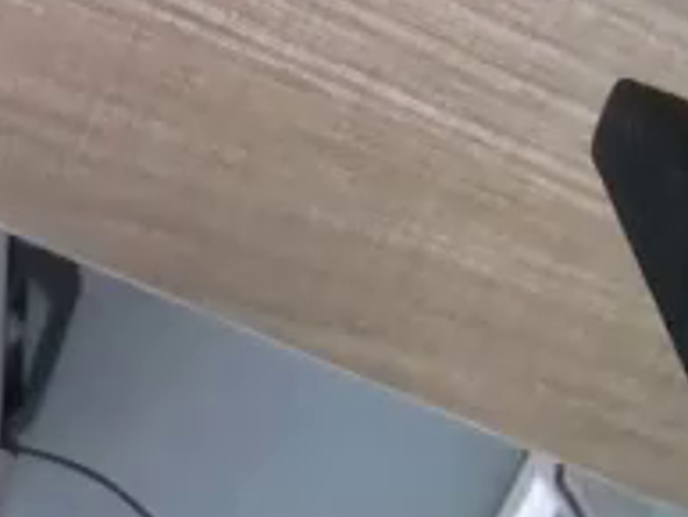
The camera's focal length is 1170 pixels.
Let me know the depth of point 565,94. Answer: 281 millimeters
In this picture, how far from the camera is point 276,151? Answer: 275 millimeters
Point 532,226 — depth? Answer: 290 millimeters
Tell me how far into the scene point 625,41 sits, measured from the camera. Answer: 279 millimeters
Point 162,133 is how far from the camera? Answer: 269 millimeters
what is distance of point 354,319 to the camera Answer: 286 millimeters
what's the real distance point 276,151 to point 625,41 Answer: 80 millimeters
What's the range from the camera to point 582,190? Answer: 290 millimeters
